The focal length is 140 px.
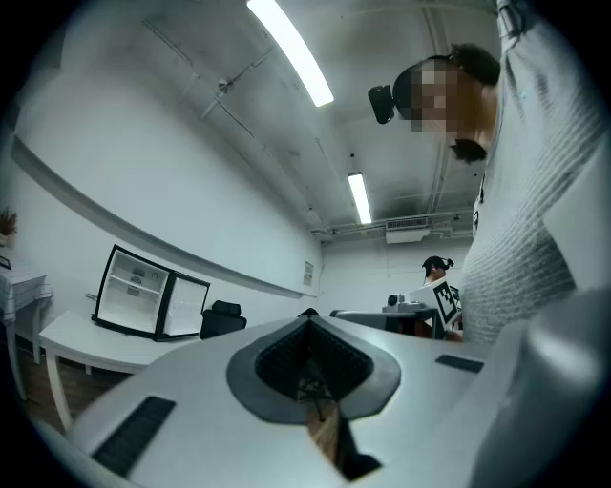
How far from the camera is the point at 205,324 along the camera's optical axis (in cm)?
132.7

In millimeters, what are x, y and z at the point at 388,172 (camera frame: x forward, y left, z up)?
(2211, -1447, 1308)

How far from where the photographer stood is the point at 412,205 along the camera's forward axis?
109.38 inches

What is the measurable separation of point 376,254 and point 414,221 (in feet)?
4.20

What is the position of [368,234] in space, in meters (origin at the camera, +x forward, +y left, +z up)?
(3.858, -1.718, 0.289)

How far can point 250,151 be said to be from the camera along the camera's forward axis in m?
1.90

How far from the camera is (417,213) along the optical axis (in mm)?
2993

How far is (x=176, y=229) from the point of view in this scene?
3.886 ft

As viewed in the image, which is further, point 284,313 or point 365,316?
point 284,313

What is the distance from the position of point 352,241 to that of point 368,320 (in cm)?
406.2

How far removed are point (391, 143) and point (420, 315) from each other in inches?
100.97

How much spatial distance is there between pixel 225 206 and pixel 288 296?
2103mm

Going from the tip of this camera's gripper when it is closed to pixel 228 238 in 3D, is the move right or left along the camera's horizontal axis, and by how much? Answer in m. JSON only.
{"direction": "left", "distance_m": 1.024}

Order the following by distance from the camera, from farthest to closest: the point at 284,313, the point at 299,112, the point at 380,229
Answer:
the point at 380,229 > the point at 284,313 > the point at 299,112

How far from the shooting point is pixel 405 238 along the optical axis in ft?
10.09

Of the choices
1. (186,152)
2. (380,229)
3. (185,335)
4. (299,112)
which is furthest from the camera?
(380,229)

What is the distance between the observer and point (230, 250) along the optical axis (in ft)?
5.78

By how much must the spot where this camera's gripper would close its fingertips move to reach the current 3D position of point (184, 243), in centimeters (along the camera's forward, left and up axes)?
(115.1, 129.4, 7.2)

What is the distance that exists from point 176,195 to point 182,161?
43.1 centimetres

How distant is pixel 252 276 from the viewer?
2.04 m

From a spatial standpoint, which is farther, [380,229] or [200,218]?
[380,229]

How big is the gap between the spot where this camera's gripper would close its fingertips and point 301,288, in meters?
3.17

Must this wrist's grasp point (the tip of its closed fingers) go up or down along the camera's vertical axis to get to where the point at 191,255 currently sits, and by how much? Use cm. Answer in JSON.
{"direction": "down", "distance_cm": 6.9}

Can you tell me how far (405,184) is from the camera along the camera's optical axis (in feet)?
7.70

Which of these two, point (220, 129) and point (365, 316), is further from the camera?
point (220, 129)

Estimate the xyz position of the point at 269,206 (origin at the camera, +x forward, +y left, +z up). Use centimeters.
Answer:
(247.6, 65.7, 69.5)

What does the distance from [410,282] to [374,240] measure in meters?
1.42
